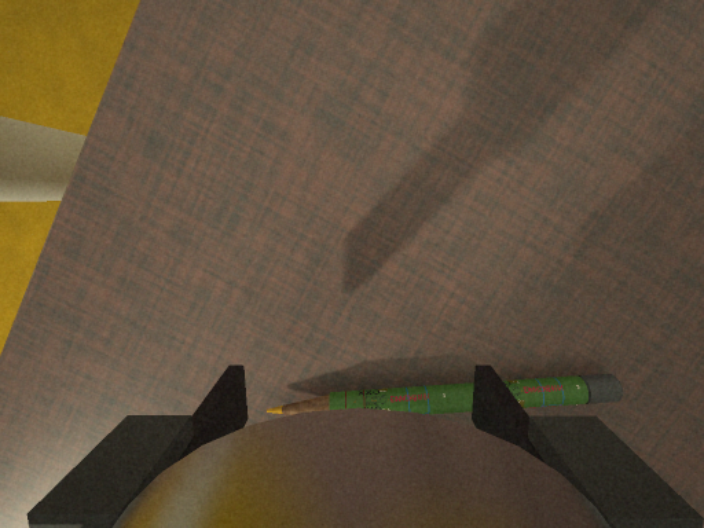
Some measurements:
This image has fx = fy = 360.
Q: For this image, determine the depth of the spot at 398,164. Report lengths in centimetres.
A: 13.9 cm
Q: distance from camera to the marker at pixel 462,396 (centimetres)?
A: 14.6 cm
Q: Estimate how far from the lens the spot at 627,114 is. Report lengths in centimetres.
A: 13.6 cm
